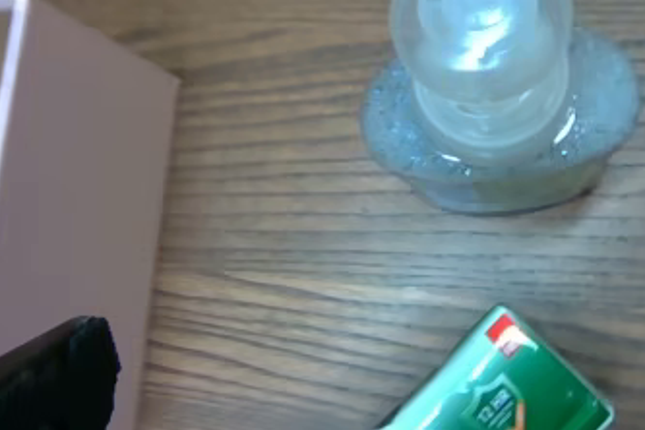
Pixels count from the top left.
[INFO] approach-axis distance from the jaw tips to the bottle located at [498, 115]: 7.4 cm
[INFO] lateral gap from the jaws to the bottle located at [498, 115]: 2.3 cm right
